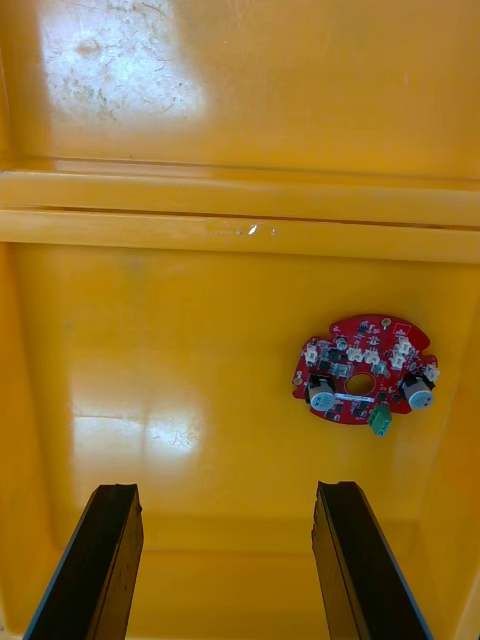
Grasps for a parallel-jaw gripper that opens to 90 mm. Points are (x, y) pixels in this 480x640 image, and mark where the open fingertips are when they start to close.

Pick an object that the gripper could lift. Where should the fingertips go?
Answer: [[312, 410], [376, 297]]

